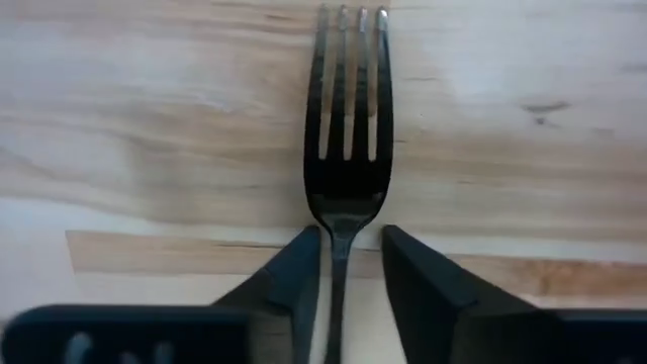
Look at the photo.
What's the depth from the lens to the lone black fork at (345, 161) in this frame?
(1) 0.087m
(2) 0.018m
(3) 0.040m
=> (1)
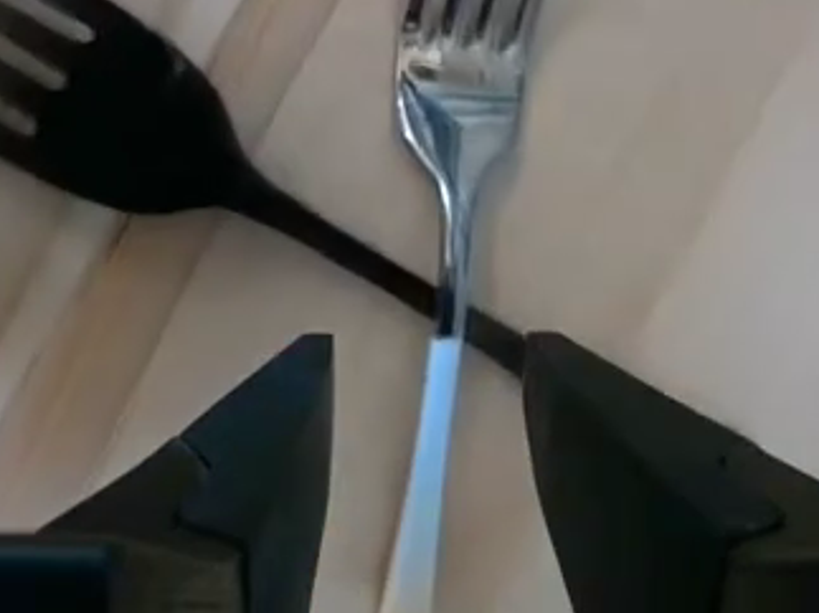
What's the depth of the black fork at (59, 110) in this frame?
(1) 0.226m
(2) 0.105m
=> (2)
